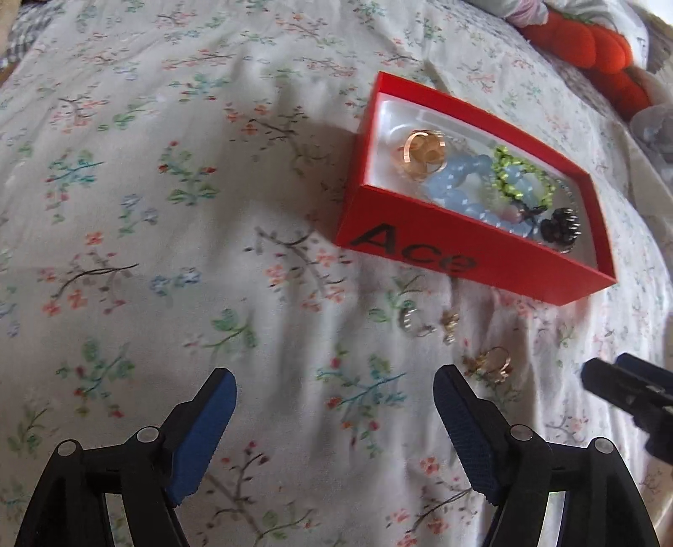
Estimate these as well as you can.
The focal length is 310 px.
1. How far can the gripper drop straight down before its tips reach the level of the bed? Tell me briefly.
The drop is 1.5 cm.
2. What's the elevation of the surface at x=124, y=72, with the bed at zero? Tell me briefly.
It's 0.0 cm up.
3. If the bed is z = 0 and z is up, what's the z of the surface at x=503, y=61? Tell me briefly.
Its height is 3.1 cm.
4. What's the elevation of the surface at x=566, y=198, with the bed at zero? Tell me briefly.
Its height is 5.3 cm.
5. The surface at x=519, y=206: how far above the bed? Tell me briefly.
It's 4.8 cm up.
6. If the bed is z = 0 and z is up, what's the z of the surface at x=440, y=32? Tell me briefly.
It's 2.5 cm up.
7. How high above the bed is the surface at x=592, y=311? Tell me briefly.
It's 1.8 cm up.
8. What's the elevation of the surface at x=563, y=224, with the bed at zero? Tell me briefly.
It's 5.6 cm up.
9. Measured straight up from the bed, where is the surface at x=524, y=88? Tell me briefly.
It's 2.0 cm up.
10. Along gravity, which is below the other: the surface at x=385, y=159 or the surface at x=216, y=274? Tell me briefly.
It's the surface at x=216, y=274.
